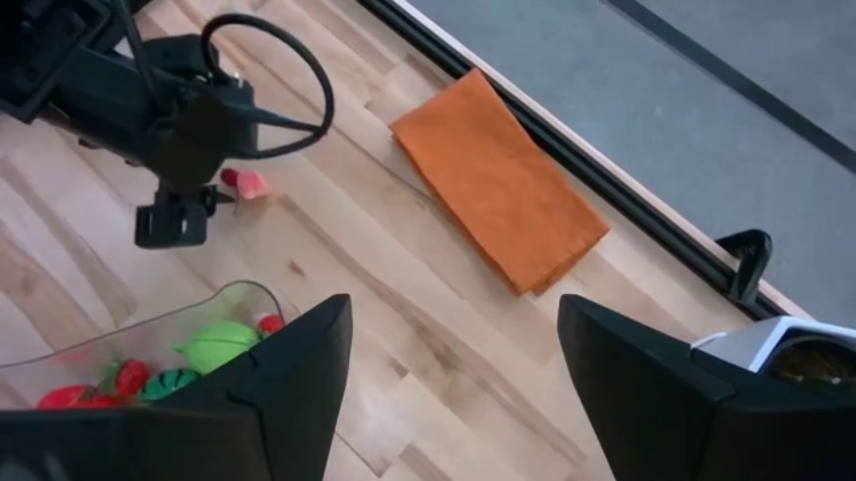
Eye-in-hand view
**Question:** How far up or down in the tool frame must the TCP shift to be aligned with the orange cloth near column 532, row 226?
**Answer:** It's 89 millimeters down in the gripper's frame.

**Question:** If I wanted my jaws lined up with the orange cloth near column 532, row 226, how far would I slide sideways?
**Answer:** About 97 millimeters to the right, I think.

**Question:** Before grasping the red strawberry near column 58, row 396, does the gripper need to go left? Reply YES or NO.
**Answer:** YES

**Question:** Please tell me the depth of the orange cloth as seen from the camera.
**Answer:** Close to 451 millimeters.

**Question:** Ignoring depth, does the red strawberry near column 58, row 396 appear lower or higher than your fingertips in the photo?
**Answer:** In the photo, the red strawberry near column 58, row 396 appears lower than the fingertips.

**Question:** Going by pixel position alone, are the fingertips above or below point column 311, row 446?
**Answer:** The fingertips appear above point column 311, row 446 in the image.

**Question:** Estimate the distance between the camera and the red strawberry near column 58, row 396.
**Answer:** About 369 millimeters from the camera.

